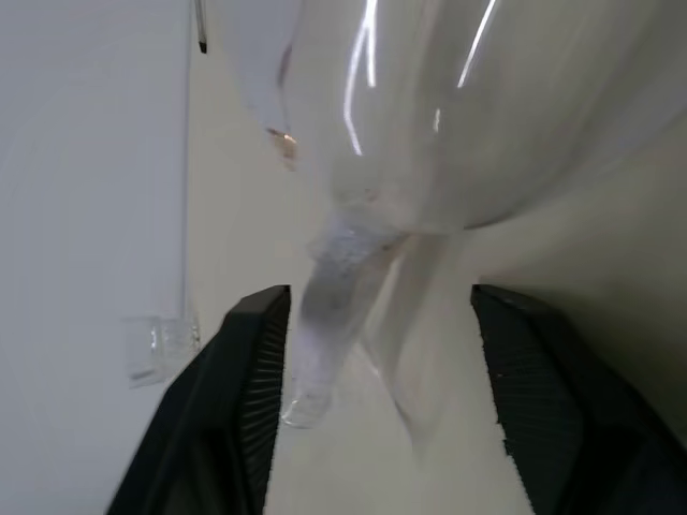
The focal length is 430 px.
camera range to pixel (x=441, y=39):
0.113 metres.
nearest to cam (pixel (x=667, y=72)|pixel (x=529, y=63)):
Pixel (x=667, y=72).
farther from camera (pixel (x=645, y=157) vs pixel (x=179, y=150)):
Pixel (x=179, y=150).
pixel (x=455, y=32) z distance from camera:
0.109 metres.
